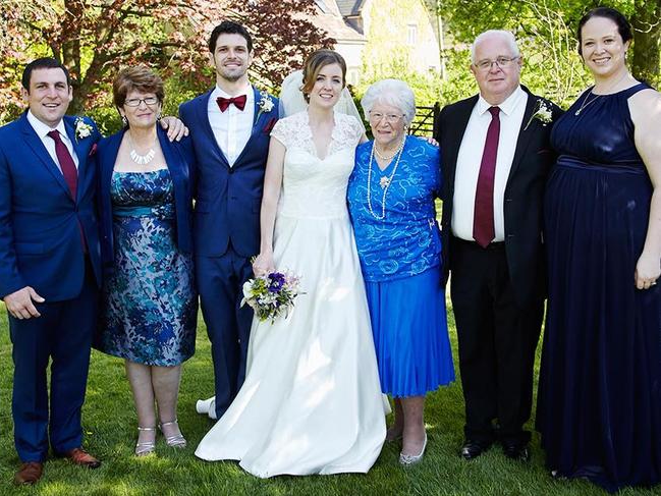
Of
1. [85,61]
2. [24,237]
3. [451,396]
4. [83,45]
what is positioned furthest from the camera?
[85,61]

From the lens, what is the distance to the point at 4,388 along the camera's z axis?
19.5 ft

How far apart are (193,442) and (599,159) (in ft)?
9.46

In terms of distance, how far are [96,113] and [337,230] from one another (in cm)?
1201

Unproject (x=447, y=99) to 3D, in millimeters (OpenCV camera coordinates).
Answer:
(3080, -3911, 20190)

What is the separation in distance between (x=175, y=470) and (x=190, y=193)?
157cm

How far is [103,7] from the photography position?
10974mm

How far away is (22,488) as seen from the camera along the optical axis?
410 centimetres

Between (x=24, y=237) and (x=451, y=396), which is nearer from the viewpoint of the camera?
(x=24, y=237)

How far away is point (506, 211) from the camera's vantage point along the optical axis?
4.05 m

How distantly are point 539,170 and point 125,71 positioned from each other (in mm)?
2318

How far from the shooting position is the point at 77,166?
4120 mm

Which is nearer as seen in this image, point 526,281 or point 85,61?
point 526,281

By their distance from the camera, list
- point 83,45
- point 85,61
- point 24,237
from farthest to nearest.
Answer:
point 85,61 → point 83,45 → point 24,237

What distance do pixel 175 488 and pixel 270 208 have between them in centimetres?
162

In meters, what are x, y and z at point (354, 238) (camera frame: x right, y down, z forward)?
(0.14, -0.05, 4.46)

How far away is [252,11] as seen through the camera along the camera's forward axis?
425 inches

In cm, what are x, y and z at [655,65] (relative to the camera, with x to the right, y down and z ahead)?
(612, -344, 1447)

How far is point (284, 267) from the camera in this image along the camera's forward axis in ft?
14.6

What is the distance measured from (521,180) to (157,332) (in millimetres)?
2198

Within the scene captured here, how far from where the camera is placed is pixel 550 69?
1366cm

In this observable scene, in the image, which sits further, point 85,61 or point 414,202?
point 85,61

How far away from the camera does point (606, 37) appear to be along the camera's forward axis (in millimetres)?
3800
